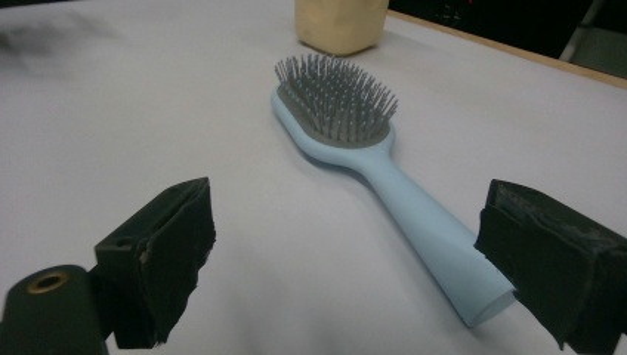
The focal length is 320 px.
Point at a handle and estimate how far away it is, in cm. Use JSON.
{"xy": [475, 286], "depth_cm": 13.1}
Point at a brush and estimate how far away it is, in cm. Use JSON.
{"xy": [333, 107], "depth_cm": 21.7}
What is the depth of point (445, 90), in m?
0.308
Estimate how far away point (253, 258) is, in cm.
16.1
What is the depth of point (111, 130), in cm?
23.6
